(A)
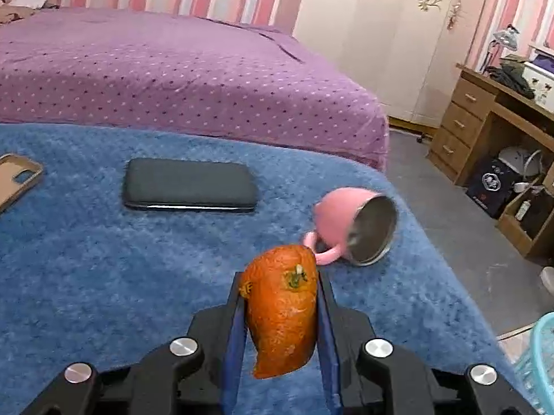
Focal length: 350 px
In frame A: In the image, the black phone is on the left.
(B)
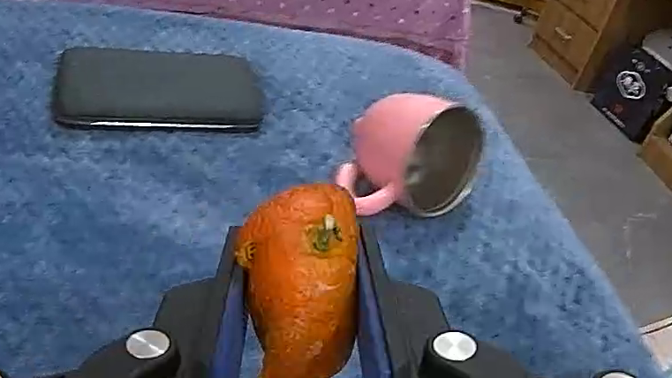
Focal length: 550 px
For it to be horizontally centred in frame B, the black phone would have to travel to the right.
